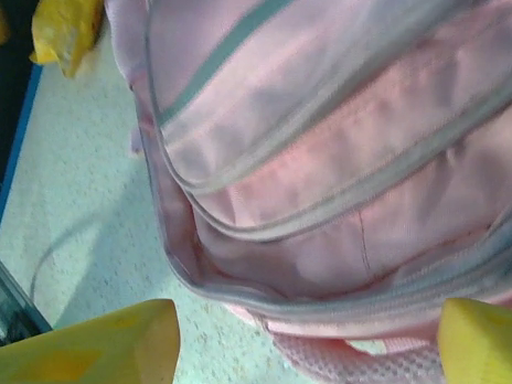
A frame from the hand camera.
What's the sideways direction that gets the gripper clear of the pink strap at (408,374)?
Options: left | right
left
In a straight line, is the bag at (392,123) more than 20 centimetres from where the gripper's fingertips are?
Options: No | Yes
No
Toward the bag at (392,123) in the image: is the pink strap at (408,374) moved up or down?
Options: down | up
up
